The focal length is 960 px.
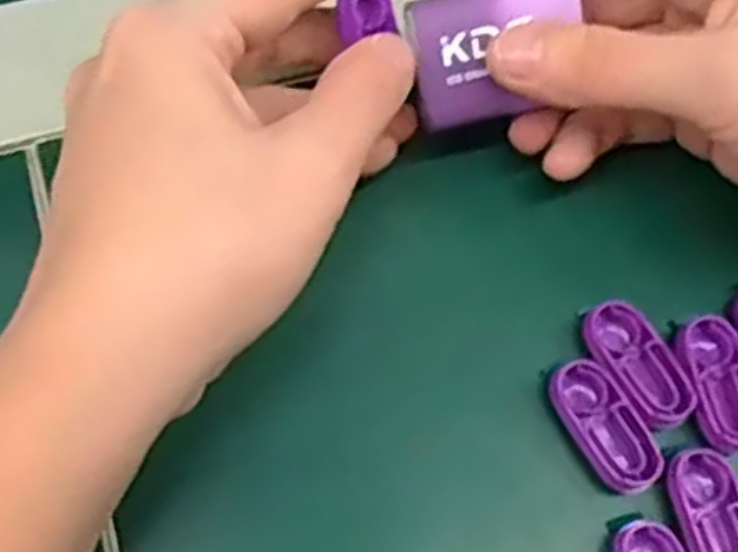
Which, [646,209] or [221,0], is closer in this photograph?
[221,0]

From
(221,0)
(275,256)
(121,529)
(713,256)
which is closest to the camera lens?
(275,256)

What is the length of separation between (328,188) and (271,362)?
80 mm

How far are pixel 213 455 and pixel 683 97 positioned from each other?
0.14m

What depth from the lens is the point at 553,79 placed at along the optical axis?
9.20 inches

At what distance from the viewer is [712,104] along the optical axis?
22.0cm

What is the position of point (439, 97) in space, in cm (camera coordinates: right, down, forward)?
(1.8, -4.6, 24.8)

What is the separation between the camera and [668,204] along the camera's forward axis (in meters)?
0.27

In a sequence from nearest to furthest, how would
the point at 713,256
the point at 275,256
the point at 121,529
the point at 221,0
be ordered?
the point at 275,256, the point at 221,0, the point at 121,529, the point at 713,256

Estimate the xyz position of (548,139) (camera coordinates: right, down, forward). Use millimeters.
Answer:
(47, -36, 260)

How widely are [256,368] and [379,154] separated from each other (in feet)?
0.22

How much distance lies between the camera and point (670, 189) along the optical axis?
0.27 m

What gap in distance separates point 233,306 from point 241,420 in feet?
0.26

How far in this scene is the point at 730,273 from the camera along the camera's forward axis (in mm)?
270

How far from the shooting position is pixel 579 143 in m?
0.26

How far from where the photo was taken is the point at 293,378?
0.878 ft

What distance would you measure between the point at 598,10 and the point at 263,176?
0.12 m

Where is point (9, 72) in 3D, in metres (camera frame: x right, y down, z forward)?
(-0.108, -0.061, 0.280)

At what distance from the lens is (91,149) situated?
200 millimetres

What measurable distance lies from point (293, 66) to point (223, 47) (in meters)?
0.05

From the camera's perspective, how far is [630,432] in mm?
247

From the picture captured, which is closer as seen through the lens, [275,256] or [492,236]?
[275,256]

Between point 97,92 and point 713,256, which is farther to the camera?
point 713,256
